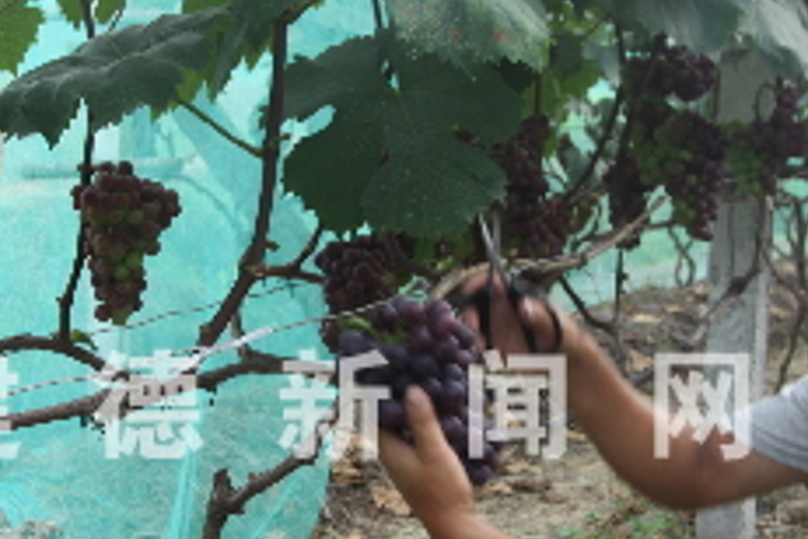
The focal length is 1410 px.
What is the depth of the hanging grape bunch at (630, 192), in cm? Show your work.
Edges: (621, 148), (632, 222)
True size: about 17.6 cm
Apparent size = sqrt((632 - 621)^2 + (222 - 148)^2) = 75 px
Distance from the camera = focal length * true size / apparent size = 1410 * 17.6 / 75 = 330.9 cm
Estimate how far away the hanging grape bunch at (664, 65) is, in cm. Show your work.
Edges: (625, 64), (718, 77)
True size: about 20.6 cm
Apparent size = sqrt((718 - 625)^2 + (77 - 64)^2) = 94 px
Distance from the camera = focal length * true size / apparent size = 1410 * 20.6 / 94 = 309.0 cm
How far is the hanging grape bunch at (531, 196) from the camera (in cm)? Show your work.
Edges: (535, 114), (541, 258)
True size: about 26.1 cm
Apparent size = sqrt((541 - 535)^2 + (258 - 114)^2) = 144 px
Distance from the camera = focal length * true size / apparent size = 1410 * 26.1 / 144 = 255.6 cm
